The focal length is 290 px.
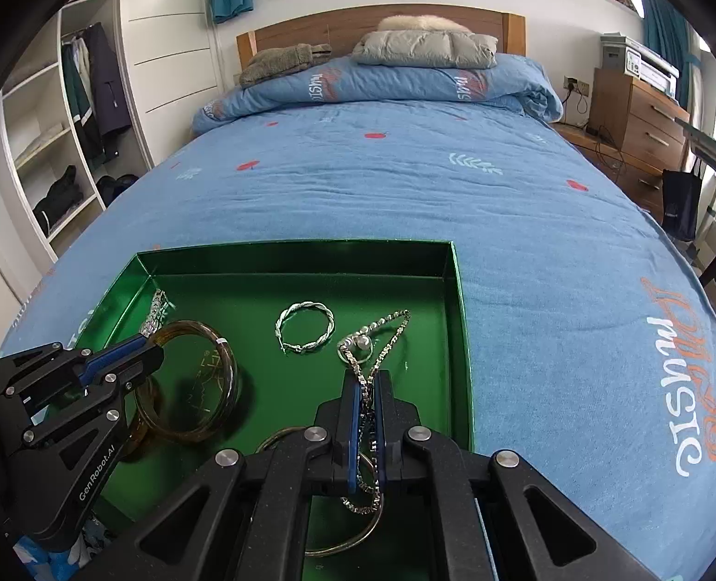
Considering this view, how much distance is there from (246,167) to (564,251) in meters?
0.501

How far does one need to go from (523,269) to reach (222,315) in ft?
0.798

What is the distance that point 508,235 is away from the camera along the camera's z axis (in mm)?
244

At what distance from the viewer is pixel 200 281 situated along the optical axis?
0.226 m

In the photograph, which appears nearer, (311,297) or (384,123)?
(311,297)

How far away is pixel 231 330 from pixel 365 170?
0.955 feet

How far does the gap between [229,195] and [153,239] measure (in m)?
0.127

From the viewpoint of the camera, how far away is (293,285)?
0.208m

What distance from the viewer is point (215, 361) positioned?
16.9cm

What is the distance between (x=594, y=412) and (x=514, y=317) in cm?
8.8

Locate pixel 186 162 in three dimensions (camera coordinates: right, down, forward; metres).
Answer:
(-0.466, -0.352, 0.615)

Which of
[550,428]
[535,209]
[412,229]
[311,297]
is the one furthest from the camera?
[535,209]

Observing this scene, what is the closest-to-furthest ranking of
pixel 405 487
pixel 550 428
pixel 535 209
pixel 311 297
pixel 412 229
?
pixel 405 487 → pixel 550 428 → pixel 311 297 → pixel 412 229 → pixel 535 209

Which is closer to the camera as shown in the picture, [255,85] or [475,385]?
[475,385]

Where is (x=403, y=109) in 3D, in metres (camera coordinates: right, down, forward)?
(0.131, -0.551, 0.731)

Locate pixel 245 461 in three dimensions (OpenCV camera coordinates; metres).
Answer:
(-0.031, 0.045, 0.062)

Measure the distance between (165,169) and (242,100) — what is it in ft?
1.851

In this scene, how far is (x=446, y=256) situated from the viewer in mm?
185

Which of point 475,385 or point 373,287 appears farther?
point 373,287

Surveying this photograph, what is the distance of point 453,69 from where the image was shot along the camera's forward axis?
2.506ft

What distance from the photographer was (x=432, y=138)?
48.7 centimetres

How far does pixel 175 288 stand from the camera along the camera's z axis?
226 millimetres

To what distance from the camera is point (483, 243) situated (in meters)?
0.237
